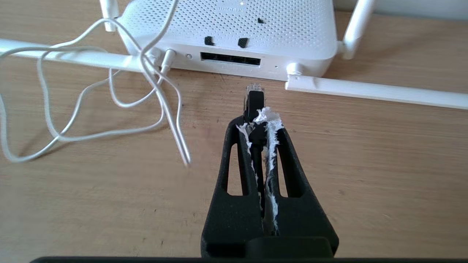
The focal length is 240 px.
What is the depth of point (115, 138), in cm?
20.5
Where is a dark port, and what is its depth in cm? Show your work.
Position in the image: (207, 56)
Opposite edges: (200, 55), (260, 61)
Size in the image = √((260 − 200)² + (61 − 55)²) = 60 px
Physical size ≈ 5.5 cm
Depth = focal length × physical size ÷ size in the image = 240 × 5.5 ÷ 60 = 22.0 cm
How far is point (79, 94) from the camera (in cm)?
22.3
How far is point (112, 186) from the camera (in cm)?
18.9
